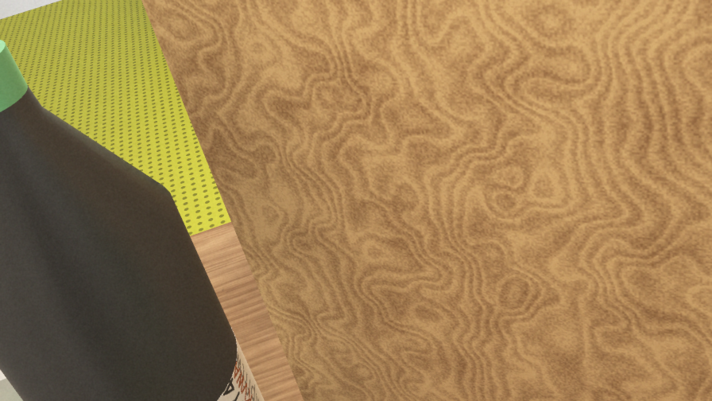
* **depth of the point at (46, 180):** 0.256m
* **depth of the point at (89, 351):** 0.269m
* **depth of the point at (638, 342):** 0.306m
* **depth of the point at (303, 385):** 0.444m
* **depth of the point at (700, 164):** 0.246m
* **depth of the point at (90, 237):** 0.261m
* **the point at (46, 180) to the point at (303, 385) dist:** 0.231m
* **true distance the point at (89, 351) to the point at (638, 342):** 0.211m
